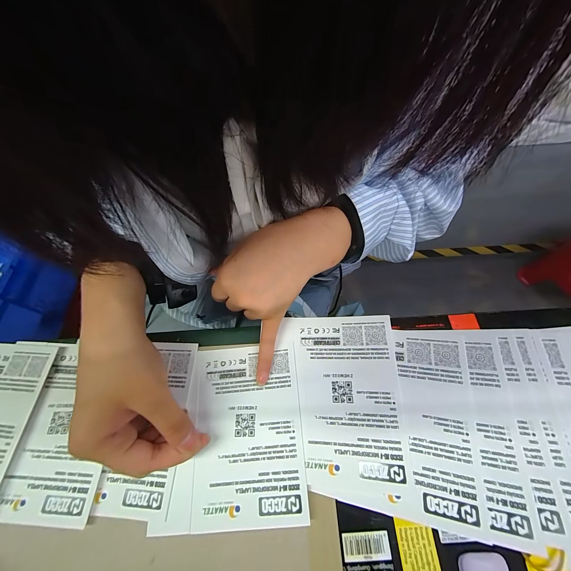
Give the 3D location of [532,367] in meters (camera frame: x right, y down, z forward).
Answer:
(0.170, 0.056, 0.166)

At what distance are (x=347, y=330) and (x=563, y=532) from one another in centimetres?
15.7

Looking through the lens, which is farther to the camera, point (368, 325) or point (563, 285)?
point (563, 285)

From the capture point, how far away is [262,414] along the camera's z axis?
0.19 metres

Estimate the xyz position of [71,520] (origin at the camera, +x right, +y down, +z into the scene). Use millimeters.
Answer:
(-146, 160, 164)

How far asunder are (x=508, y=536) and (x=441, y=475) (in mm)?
38

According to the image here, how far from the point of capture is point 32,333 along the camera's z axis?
0.45 m

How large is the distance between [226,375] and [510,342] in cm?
21.6

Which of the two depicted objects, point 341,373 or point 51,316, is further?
point 51,316

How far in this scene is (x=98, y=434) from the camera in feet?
0.44

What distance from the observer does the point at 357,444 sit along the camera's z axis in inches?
6.75

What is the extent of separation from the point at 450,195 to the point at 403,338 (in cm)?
16.2

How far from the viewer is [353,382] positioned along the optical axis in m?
0.19

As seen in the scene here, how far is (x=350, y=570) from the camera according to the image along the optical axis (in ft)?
0.51

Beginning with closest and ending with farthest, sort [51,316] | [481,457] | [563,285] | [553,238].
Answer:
[481,457]
[51,316]
[563,285]
[553,238]

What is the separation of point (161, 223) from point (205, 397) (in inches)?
5.46

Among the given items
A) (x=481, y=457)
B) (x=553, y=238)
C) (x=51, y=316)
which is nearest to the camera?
(x=481, y=457)

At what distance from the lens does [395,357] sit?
0.19 m

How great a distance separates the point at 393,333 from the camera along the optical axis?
0.20 meters

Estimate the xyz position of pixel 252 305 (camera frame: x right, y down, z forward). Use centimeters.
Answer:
(-2.6, 1.6, 19.0)

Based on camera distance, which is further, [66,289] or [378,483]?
[66,289]

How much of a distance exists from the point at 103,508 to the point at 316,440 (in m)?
0.16

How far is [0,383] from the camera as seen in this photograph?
19.7 cm
